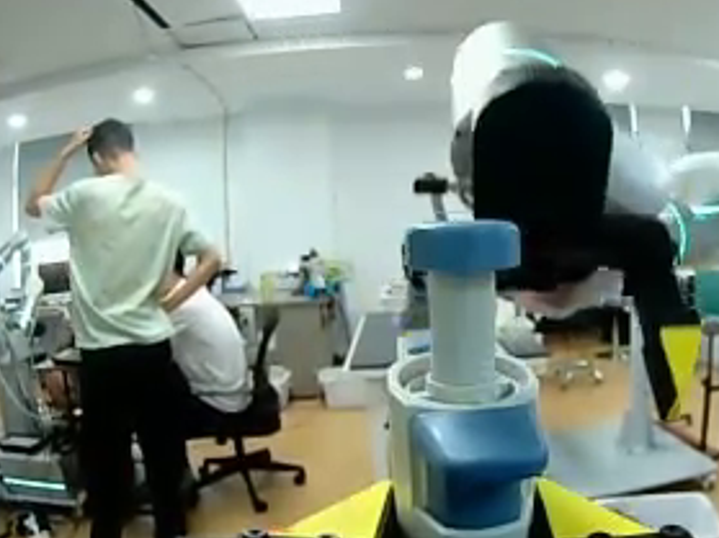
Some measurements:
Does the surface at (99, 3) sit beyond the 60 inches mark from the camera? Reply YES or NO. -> YES
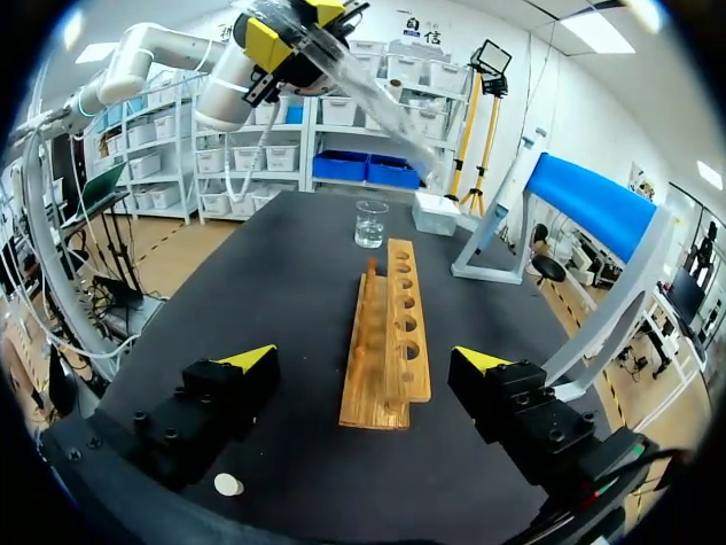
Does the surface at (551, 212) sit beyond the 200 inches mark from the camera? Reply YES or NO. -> NO
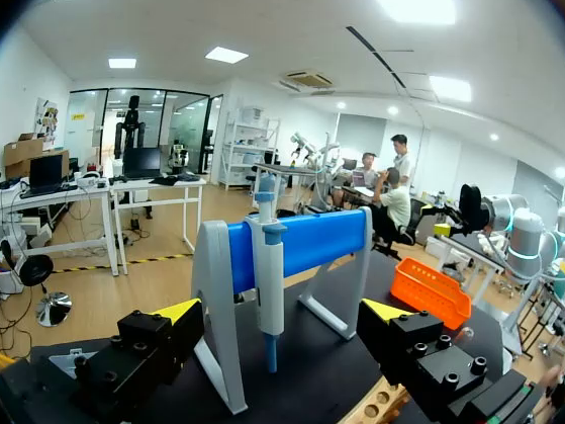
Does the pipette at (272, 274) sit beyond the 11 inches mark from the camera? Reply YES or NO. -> NO
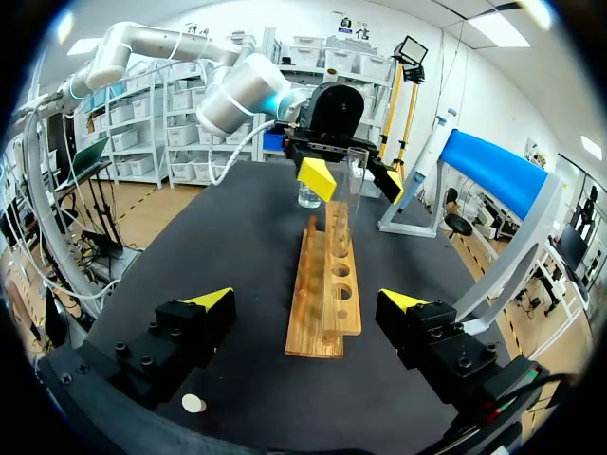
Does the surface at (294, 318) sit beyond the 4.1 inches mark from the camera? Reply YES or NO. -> YES
